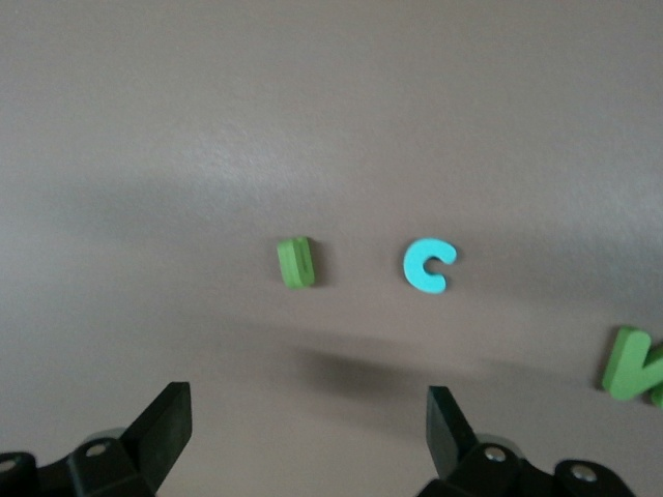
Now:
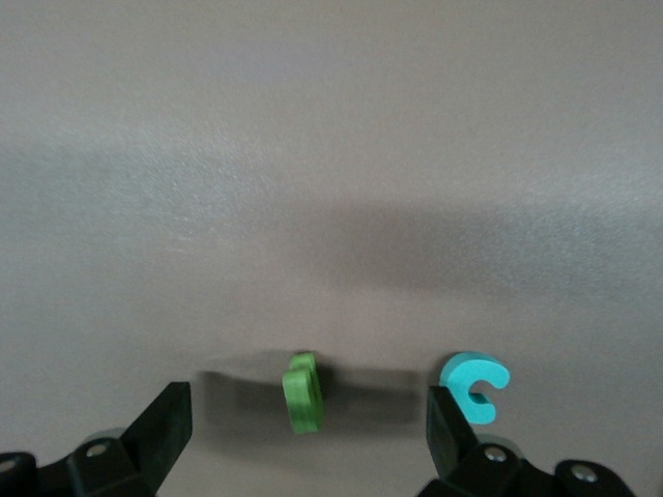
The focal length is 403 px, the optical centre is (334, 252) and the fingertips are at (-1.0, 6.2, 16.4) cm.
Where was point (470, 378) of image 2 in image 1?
[422, 253]
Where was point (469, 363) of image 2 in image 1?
[421, 242]
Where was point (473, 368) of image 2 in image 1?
[425, 245]
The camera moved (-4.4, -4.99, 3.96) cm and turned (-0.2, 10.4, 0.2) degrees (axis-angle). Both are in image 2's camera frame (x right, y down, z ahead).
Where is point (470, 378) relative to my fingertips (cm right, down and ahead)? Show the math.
Same point in image 1: (422, 253)
Lens distortion: small
Corrected for the turn = (422, 253) rotated by (0.2, -10.4, -0.2) degrees = (347, 251)
Parallax in y = 251 − 378 = -127 px
Pixels from centre = 251 − 252 = -1 px
Depth = (focal length × move down − pixels from centre × move ahead) ÷ parallax = (403 × (-4.99) − (-1) × 3.96) ÷ (-127) = (-2010.97 − (-3.96)) ÷ (-127) = -2007.01 ÷ (-127) = 15.8 cm
Right of the camera = (x − centre x) × depth ÷ focal length = (470 − 334) × 15.8 ÷ 403 = 5.3 cm
Down from the camera = (y − centre y) × depth ÷ focal length = (378 − 252) × 15.8 ÷ 403 = 4.9 cm
From the fingertips = (right, down, depth) − fingertips = (5.3, 4.9, 15.8) − (-1.0, 6.2, 16.4) = (6.3, -1.3, -0.6) cm
Would closing now pinch that exact spot? no
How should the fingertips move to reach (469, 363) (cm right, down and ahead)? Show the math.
Same point in image 1: (421, 242)
Lens distortion: small
Corrected for the turn = (421, 242) rotated by (0.2, -10.4, -0.2) degrees = (347, 241)
Parallax in x = 347 − 469 = -122 px
Pixels from centre = 347 − 334 = 13 px
Depth = (focal length × move right − pixels from centre × move ahead) ÷ parallax = (403 × (-4.4) − 13 × 3.96) ÷ (-122) = (-1773.2 − 51.48) ÷ (-122) = -1824.68 ÷ (-122) = 15.0 cm
Right of the camera = (x − centre x) × depth ÷ focal length = (469 − 334) × 15.0 ÷ 403 = 5.0 cm
Down from the camera = (y − centre y) × depth ÷ focal length = (363 − 252) × 15.0 ÷ 403 = 4.1 cm
From the fingertips = (right, down, depth) − fingertips = (5.0, 4.1, 15.0) − (-1.0, 6.2, 16.4) = (6.0, -2.1, -1.4) cm
Would closing now pinch that exact spot? no
